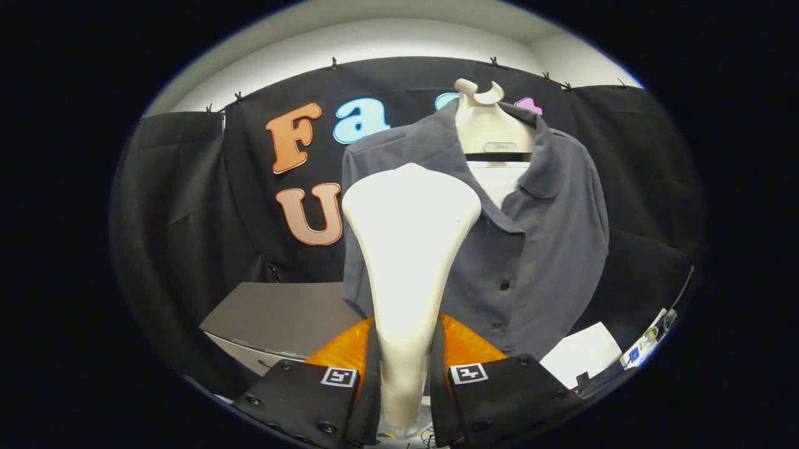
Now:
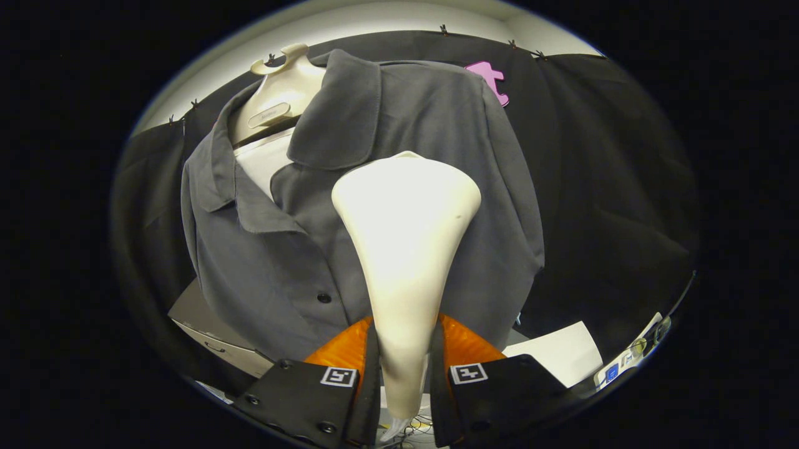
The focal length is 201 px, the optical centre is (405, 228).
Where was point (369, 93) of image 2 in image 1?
[555, 162]
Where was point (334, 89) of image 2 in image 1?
[545, 154]
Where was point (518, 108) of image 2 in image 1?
hidden
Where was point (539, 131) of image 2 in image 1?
hidden
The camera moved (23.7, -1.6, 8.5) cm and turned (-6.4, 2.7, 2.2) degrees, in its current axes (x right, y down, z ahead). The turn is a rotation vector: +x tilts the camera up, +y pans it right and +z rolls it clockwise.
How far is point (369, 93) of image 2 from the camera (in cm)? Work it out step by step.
In image 1: (555, 162)
Lens distortion: too large to triangulate
Depth ~ 12.7 cm
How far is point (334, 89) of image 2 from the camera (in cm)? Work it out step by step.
In image 1: (545, 154)
Lens distortion: too large to triangulate
Depth ~ 11.6 cm
